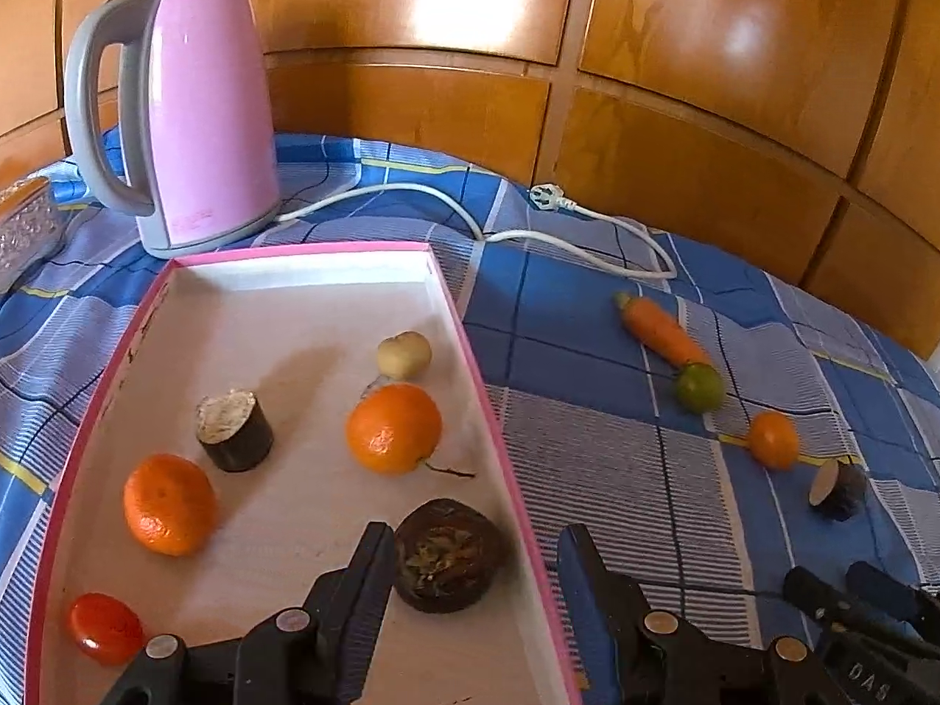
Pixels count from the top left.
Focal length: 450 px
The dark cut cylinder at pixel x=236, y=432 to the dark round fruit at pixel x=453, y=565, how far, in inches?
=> 4.0 inches
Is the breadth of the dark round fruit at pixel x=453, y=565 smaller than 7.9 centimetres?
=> yes
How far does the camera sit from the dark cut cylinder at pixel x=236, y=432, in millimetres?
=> 168 millimetres
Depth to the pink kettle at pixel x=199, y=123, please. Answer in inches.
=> 9.5 inches
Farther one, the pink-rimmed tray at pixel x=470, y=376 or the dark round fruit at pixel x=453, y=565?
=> the pink-rimmed tray
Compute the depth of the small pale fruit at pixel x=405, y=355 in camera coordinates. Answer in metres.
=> 0.226 metres
